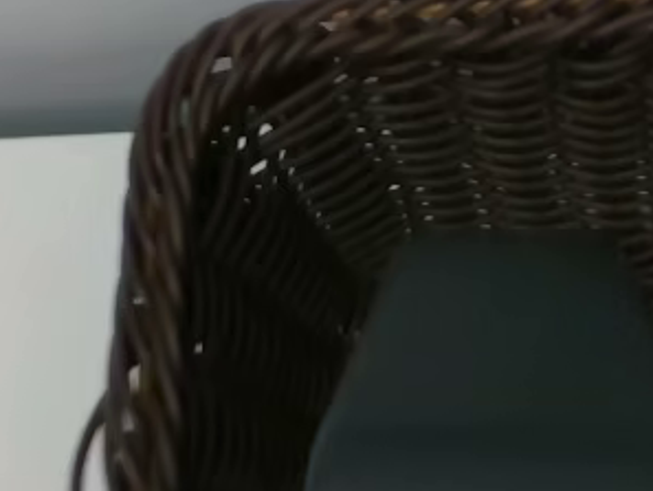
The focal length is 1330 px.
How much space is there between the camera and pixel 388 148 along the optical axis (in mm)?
304

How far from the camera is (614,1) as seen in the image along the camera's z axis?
0.862ft

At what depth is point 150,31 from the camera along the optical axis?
0.392 metres

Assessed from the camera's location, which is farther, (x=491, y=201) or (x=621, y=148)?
(x=491, y=201)

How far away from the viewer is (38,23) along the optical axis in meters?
0.395

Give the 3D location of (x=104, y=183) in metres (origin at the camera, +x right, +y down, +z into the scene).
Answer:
(-0.062, -0.017, 0.387)

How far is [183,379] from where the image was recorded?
0.259 meters

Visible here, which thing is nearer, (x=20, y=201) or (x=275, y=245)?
(x=275, y=245)

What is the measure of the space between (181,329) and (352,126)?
6.4 cm

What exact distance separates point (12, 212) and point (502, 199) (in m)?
0.146

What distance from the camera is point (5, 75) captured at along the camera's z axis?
41.7 cm

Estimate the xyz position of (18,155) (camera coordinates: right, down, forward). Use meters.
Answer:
(-0.087, -0.025, 0.396)

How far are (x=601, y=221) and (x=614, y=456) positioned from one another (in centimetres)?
22.8

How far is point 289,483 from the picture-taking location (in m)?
0.307

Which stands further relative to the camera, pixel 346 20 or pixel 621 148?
pixel 621 148

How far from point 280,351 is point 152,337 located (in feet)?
0.171

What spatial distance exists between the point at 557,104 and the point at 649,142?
1.02 inches

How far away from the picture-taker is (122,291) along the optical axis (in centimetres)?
26.2

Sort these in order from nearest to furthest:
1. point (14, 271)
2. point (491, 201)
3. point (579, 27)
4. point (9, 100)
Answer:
point (579, 27)
point (491, 201)
point (14, 271)
point (9, 100)

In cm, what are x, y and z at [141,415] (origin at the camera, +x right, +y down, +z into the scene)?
(-3.4, 3.2, 25.4)

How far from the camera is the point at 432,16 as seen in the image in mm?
271

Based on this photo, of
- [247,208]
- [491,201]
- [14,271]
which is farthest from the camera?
[14,271]
